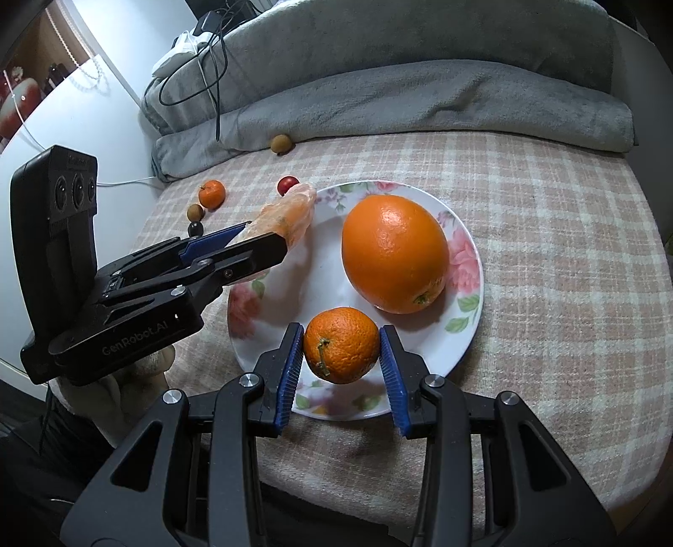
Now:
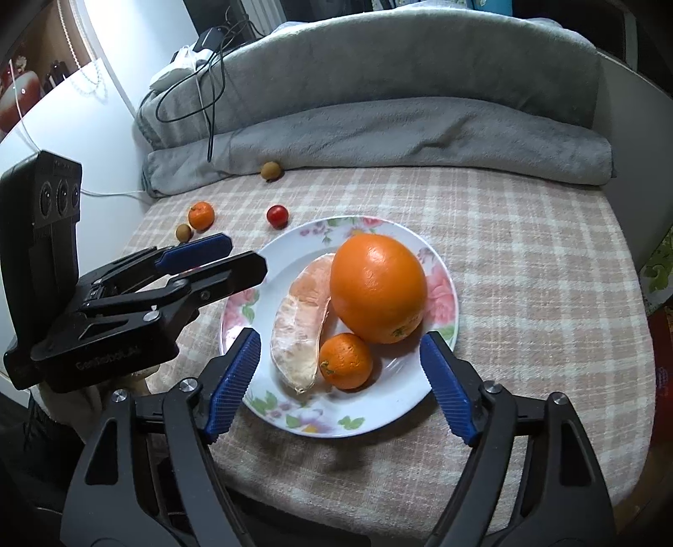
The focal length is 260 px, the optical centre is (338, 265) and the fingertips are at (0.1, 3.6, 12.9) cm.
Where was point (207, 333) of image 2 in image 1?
[220, 312]
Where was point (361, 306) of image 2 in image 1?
[377, 270]
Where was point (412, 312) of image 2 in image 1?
[435, 276]
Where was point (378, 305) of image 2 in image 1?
[396, 269]
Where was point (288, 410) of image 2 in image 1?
[299, 390]
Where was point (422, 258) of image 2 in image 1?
[442, 222]
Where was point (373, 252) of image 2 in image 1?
[387, 212]
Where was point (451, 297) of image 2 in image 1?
[475, 263]
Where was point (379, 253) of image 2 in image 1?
[394, 214]
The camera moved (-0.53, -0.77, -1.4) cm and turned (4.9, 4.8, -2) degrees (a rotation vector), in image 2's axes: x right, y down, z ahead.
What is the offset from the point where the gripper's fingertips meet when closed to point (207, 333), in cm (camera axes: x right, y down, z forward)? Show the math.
In image 1: (220, 312)
Lens distortion: too large to triangulate
Estimated depth ≈ 23.0 cm
Right of the camera ≈ -13.0 cm
Down from the camera ≈ 6.8 cm
Offset = (right, down, depth) - fingertips = (-13.0, 6.8, 23.0) - (0.1, 3.6, 12.9) = (-13.1, 3.2, 10.1) cm
Would the fingertips close on that exact spot? no
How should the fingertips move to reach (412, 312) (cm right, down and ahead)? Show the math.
In image 1: (435, 276)
Lens distortion: small
With the camera's turn undone = (435, 276) rotated by (-4.9, -4.8, 2) degrees = (411, 301)
Disparity in y = 301 - 312 = -11 px
Pixels from centre = 301 - 265 = 36 px
Depth = (focal length · move down - pixels from centre · move ahead) / disparity = (260 · (-0.77) - 36 · (-1.4)) / (-11) = (-200.2 - (-50.4)) / (-11) = -149.8 / (-11) = 13.6 cm
Right of the camera ≈ 4.1 cm
Down from the camera ≈ 2.5 cm
Offset = (right, down, depth) - fingertips = (4.1, 2.5, 13.6) - (0.1, 3.6, 12.9) = (4.0, -1.1, 0.7) cm
Would the fingertips close on that exact spot? maybe
